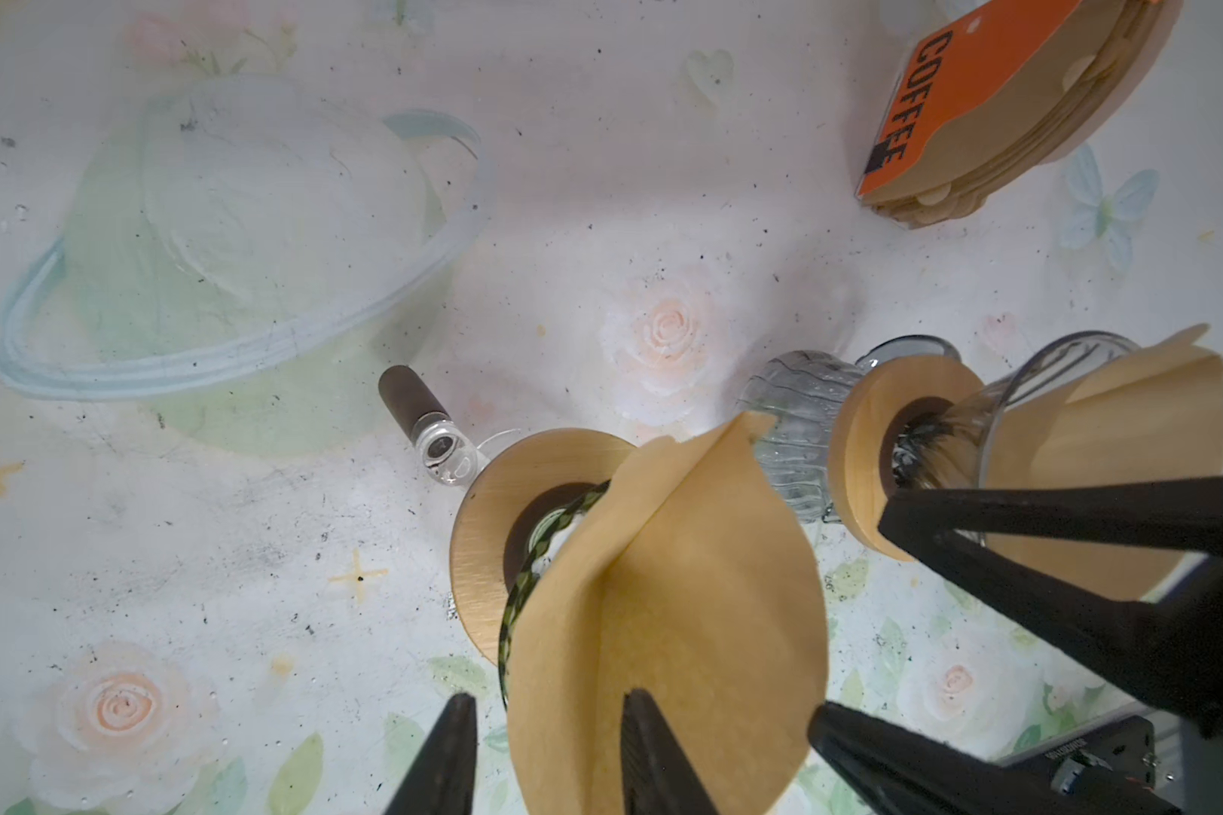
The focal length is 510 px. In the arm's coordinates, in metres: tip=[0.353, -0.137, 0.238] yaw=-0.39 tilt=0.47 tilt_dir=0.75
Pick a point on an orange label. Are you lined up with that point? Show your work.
Orange label: pixel (973, 54)
Where the gripper would land: (522, 656)
Gap right in the image ≈ 0.306 m
Gap up in the image ≈ 0.258 m
Image right, in the arm's axes = (cos(yaw), sin(yaw)) = (cos(-0.39), sin(-0.39)) = (0.925, -0.380)
Image up, in the arm's axes = (-sin(yaw), cos(yaw)) = (0.380, 0.925)
Move = gap right × image right + gap up × image up = 0.306 × (0.925, -0.380) + 0.258 × (0.380, 0.925) = (0.381, 0.122) m
Target = tip + move = (0.353, -0.137) + (0.381, 0.122) = (0.734, -0.015) m
Length of the move = √(0.381² + 0.122²) = 0.400 m
Lined up (within 0.02 m)? 0.400 ≥ 0.02, so no
